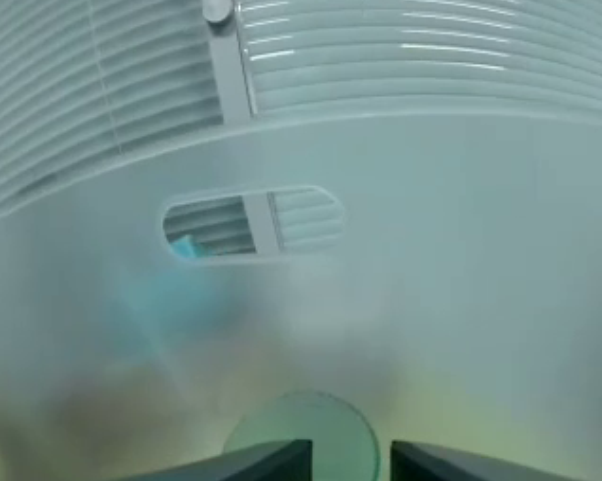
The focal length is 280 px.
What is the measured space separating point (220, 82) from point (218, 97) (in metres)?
0.018

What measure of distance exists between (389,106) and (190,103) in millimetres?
242

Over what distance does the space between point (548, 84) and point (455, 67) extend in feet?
0.520

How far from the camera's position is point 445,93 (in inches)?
13.24

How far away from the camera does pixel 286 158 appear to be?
1.157ft

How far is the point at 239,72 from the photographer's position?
0.316 metres

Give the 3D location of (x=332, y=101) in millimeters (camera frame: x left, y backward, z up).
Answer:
(-34, -344, 171)

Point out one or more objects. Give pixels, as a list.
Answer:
- cup (341, 430)

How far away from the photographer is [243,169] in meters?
0.355

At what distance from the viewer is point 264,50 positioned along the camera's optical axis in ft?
1.049

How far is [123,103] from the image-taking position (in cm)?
34.0

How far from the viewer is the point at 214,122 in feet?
1.168

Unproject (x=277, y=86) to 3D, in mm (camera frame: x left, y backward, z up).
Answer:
(31, -336, 184)

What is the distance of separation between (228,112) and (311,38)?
5.04 inches

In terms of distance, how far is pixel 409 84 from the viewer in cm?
33.4
